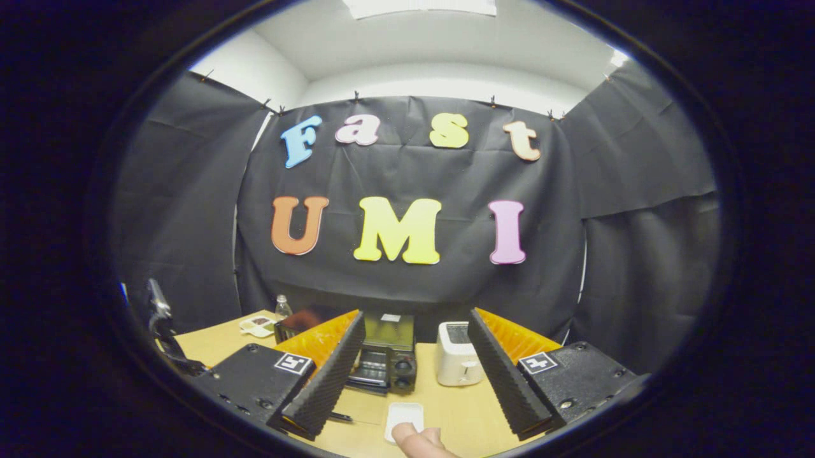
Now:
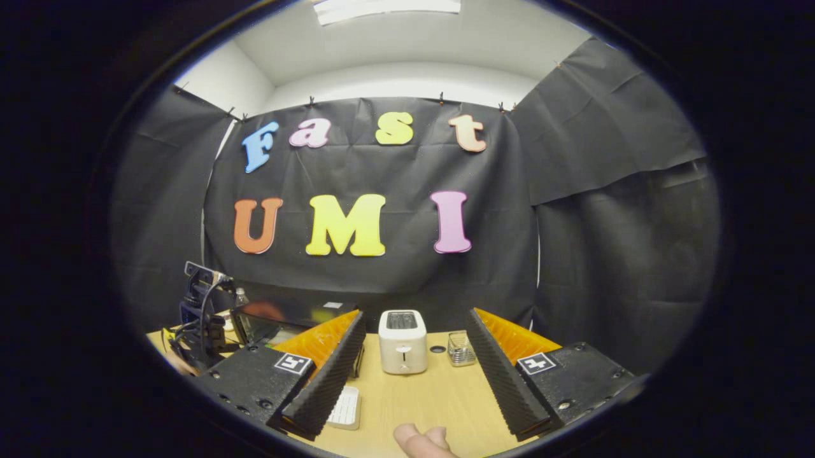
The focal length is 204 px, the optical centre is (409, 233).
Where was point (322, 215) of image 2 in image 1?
[373, 218]
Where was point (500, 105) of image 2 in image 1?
[549, 113]
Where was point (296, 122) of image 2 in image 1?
[341, 117]
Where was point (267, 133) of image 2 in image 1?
[309, 128]
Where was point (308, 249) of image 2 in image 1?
[356, 254]
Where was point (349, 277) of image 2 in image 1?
[400, 284]
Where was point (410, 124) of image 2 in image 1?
[465, 128]
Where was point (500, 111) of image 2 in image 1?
[550, 119]
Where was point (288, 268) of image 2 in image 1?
[332, 272]
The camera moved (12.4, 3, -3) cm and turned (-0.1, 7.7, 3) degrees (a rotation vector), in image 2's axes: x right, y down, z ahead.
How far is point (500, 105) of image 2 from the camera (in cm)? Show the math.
Match in image 1: (549, 113)
Lens distortion: too large to triangulate
Estimated depth ≈ 95.8 cm
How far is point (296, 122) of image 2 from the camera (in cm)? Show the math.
Match in image 1: (341, 117)
Lens distortion: too large to triangulate
Estimated depth ≈ 89.0 cm
